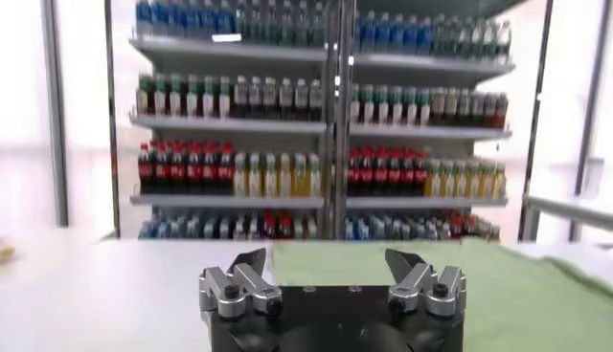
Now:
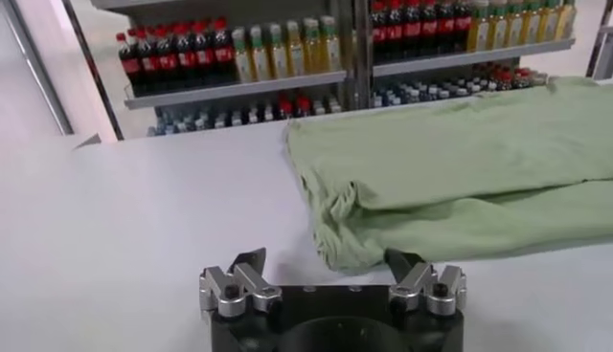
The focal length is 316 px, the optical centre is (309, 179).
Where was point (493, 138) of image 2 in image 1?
hidden
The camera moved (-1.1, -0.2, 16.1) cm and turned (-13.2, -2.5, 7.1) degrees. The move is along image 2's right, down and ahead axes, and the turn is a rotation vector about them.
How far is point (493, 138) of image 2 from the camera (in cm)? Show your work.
Same point in image 1: hidden, so can't triangulate
Estimated depth ≈ 40.1 cm
